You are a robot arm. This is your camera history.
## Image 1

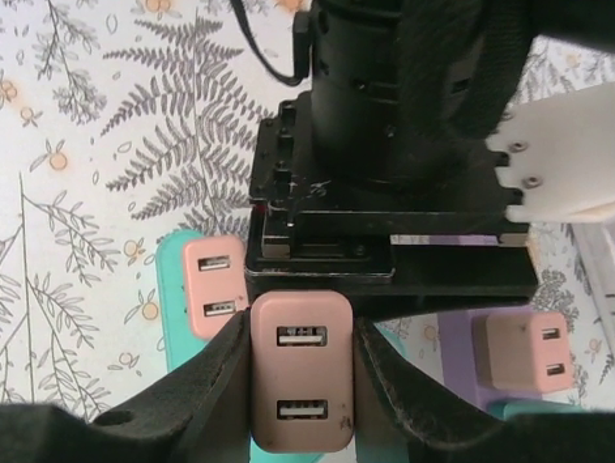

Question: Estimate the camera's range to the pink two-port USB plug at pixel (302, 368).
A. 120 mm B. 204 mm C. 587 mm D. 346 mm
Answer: A

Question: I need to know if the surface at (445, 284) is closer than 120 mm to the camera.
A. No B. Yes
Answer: A

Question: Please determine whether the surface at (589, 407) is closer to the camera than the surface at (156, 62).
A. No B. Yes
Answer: A

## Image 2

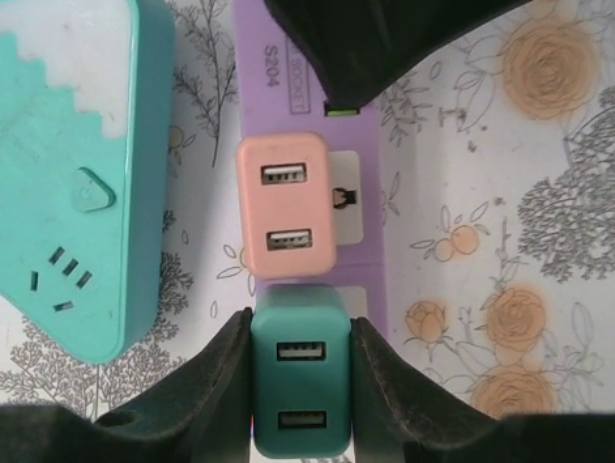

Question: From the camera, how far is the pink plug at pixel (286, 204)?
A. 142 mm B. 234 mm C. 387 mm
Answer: A

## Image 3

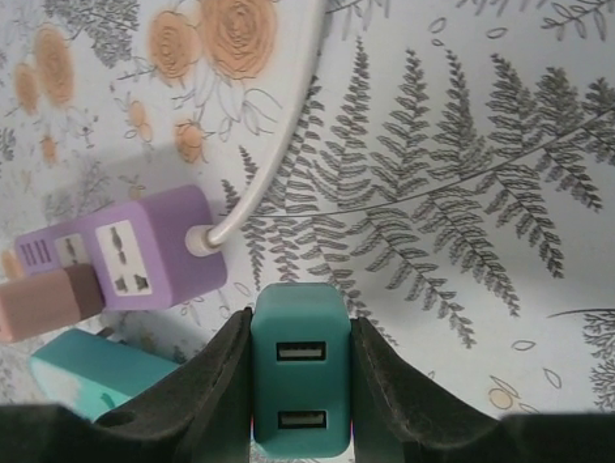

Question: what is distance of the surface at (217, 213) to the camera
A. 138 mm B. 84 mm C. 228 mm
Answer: C

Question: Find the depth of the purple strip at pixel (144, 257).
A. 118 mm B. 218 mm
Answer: B

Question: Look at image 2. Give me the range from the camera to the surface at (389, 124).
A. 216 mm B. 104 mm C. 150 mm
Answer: A

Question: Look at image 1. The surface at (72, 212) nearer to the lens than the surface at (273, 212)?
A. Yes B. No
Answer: B

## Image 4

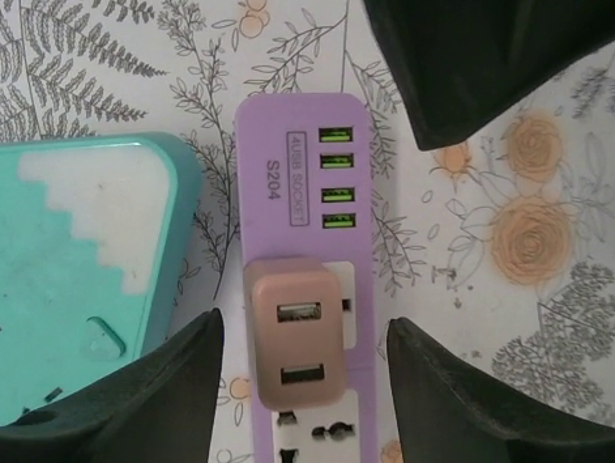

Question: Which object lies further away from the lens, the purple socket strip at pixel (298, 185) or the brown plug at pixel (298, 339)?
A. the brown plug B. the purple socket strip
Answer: B

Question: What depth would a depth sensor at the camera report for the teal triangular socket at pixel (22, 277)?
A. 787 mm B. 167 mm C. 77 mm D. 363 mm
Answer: B

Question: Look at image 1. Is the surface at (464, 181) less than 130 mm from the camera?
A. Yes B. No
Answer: B

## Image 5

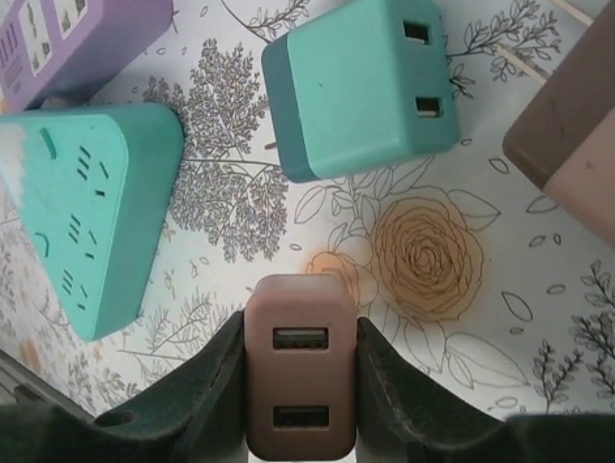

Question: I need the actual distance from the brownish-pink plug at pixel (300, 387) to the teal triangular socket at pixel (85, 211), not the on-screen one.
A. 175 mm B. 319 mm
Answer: A

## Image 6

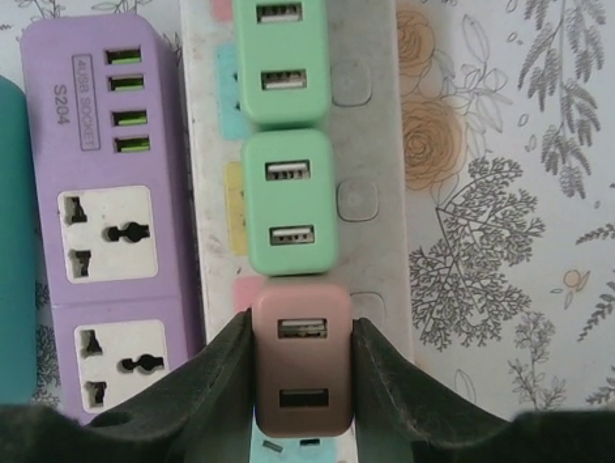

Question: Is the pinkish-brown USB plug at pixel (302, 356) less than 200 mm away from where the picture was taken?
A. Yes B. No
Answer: A

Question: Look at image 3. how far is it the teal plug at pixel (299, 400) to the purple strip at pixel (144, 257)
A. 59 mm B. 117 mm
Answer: B

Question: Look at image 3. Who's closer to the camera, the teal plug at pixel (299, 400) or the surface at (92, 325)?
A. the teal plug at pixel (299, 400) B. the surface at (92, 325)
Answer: A

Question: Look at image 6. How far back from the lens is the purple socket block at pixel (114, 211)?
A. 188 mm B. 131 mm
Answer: A

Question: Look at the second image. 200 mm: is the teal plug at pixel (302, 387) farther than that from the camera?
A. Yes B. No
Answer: B

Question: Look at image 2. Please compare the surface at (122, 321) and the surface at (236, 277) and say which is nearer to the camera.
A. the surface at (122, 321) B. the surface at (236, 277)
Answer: A

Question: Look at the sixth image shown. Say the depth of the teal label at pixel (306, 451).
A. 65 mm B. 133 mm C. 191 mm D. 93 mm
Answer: C

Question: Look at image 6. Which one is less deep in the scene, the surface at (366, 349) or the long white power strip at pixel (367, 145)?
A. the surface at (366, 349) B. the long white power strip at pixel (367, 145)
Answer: A

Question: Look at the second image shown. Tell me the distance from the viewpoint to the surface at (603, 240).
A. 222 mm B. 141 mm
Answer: A

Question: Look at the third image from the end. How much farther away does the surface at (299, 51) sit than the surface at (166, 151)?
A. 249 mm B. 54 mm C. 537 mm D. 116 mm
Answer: B

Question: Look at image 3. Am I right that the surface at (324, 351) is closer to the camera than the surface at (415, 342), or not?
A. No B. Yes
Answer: B

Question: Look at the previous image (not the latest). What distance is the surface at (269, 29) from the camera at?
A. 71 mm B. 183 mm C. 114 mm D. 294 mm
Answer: B

